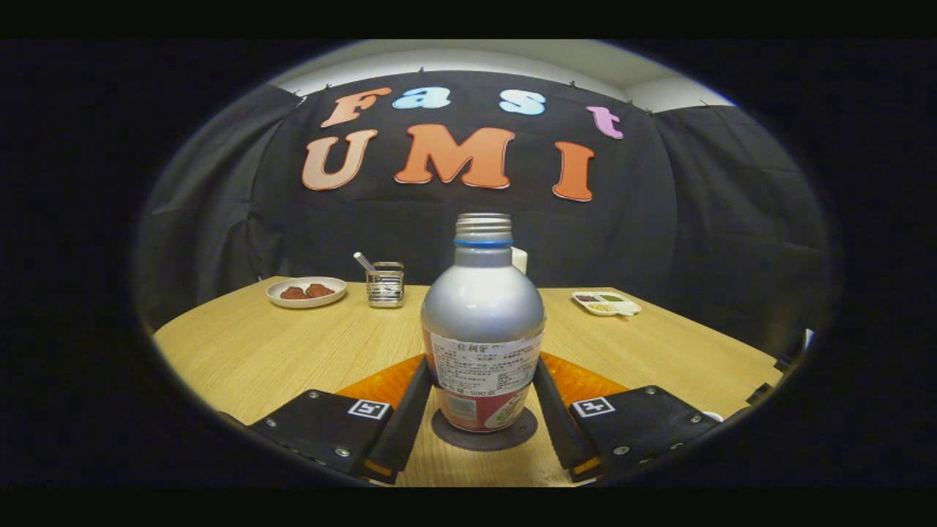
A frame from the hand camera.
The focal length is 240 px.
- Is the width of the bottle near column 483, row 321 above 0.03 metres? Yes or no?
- Yes
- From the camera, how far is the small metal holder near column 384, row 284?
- Around 0.481 metres
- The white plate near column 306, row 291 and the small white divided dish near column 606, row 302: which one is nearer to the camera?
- The white plate
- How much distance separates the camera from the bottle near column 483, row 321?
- Around 0.097 metres
